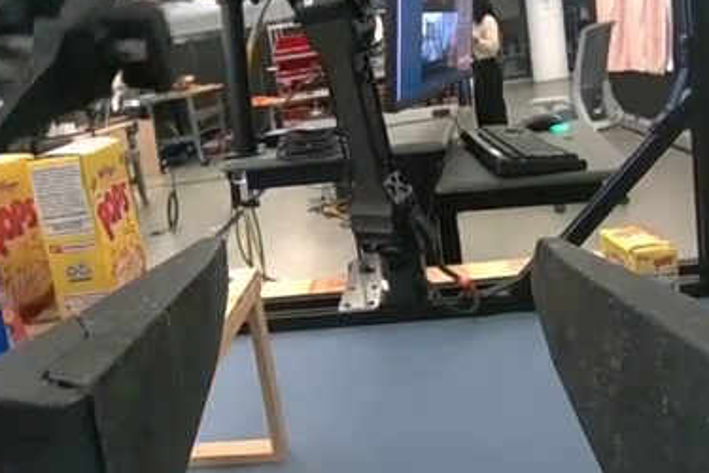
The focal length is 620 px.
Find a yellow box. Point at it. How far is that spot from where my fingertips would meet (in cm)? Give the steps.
Where the fingertips would meet: at (383, 264), depth ≈ 11.0 cm
Yellow box: at (80, 173), depth ≈ 39.8 cm
Forward = object depth - fingertip depth = 39.8 - 11.0 = 28.8 cm
Right of the fingertips ≈ -17.1 cm
Down from the fingertips ≈ -0.9 cm
Distance = √(forward² + right² + down²) = √(28.8² + (-17.1)² + (-0.9)²) = 33.5 cm
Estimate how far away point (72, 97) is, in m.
0.354
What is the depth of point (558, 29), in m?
5.039
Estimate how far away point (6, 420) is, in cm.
4.6
